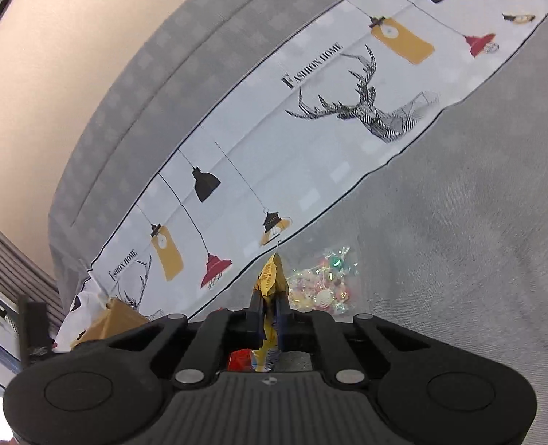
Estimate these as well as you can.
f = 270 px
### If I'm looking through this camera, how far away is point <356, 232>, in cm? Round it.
28 cm.

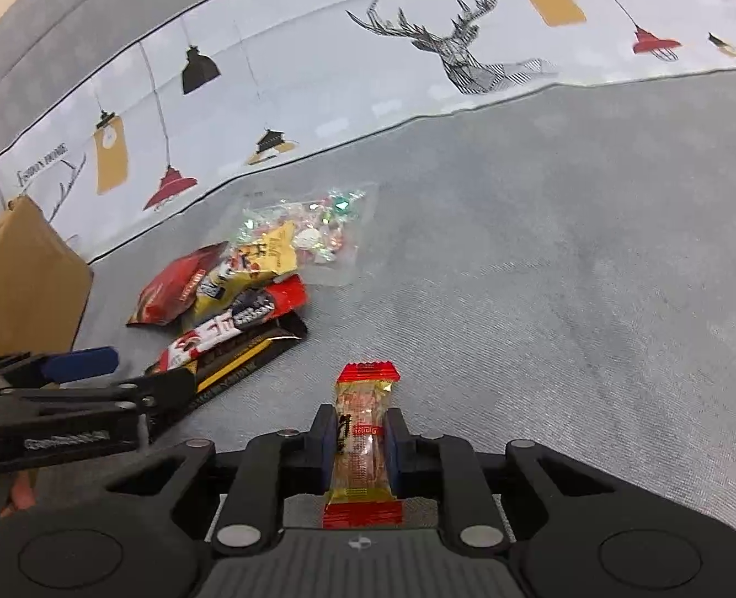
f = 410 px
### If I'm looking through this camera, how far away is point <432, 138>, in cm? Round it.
33 cm.

